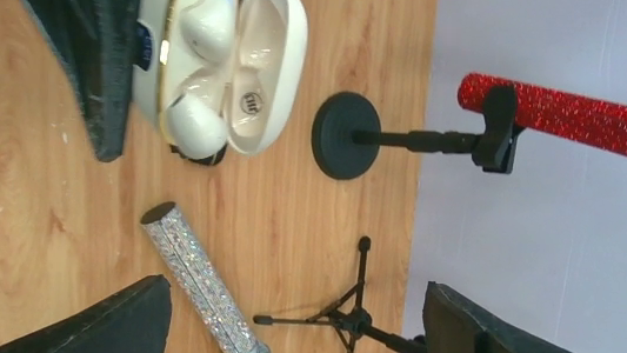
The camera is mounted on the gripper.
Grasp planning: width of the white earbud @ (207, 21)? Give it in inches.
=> 0.6 in
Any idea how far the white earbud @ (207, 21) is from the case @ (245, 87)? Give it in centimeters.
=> 2.8 cm
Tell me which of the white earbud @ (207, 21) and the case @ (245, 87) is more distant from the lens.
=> the case
